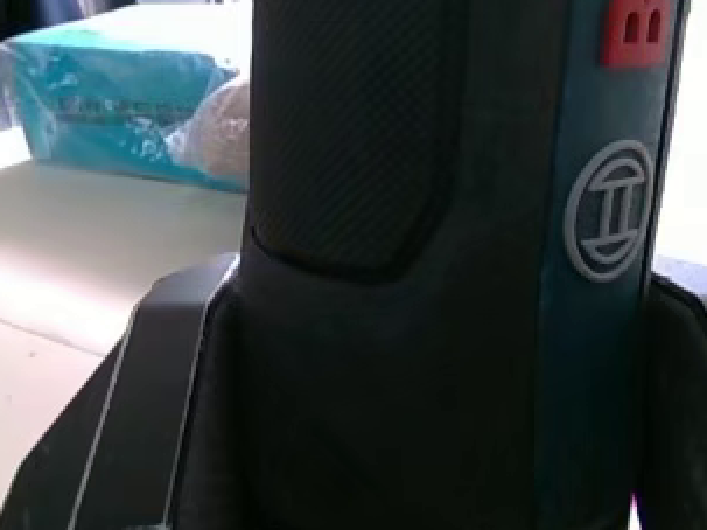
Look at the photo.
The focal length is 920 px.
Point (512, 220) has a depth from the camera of 0.068 metres.
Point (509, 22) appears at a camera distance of 0.063 metres.
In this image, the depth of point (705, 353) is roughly 0.071 metres.
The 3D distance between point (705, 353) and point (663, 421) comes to 0.009 metres.
